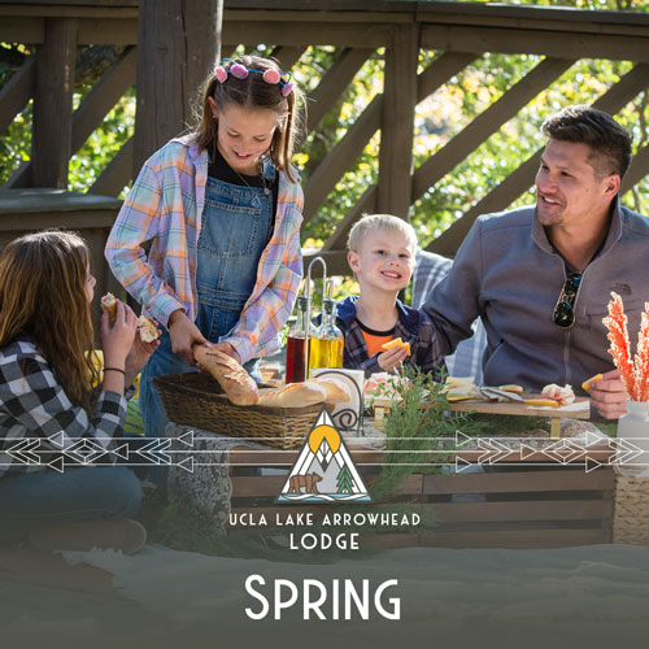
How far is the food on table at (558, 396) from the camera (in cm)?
513.3
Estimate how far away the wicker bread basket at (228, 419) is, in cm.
463.7
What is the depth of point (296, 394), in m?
4.535
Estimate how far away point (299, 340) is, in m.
5.090
